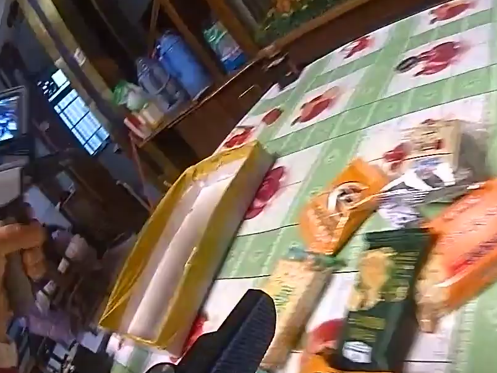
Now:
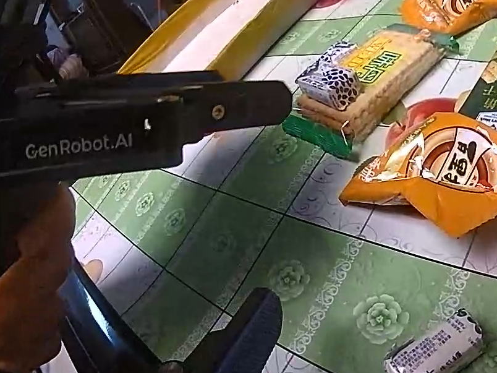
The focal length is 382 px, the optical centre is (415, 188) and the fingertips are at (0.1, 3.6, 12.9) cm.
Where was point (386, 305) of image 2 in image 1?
out of view
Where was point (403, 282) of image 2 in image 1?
out of view
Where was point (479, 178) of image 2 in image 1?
out of view
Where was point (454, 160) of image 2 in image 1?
out of view
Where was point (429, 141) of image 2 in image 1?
out of view
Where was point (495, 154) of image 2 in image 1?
out of view
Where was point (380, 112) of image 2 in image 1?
[289, 341]
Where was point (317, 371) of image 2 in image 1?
out of view
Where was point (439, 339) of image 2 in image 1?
out of view
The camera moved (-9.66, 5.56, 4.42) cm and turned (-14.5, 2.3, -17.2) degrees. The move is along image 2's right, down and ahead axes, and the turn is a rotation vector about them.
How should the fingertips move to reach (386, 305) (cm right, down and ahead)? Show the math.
Match in image 1: out of view, so can't triangulate
Estimated depth ≈ 14.5 cm
Right of the camera ≈ -1.1 cm
Down from the camera ≈ 4.6 cm
From the fingertips = (right, down, depth) - fingertips = (-1.1, 4.6, 14.5) - (0.1, 3.6, 12.9) = (-1.2, 1.0, 1.6) cm
If I closed now, would that point be between the fingertips? maybe
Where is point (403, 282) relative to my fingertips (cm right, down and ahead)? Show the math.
Match in image 1: out of view, so can't triangulate
Estimated depth ≈ 15.0 cm
Right of the camera = (x - centre x) × depth / focal length = (403 - 415) × 15.0 / 382 = -0.5 cm
Down from the camera = (y - centre y) × depth / focal length = (282 - 188) × 15.0 / 382 = 3.7 cm
From the fingertips = (right, down, depth) - fingertips = (-0.5, 3.7, 15.0) - (0.1, 3.6, 12.9) = (-0.6, 0.1, 2.1) cm
If I closed now, would that point be between the fingertips? no
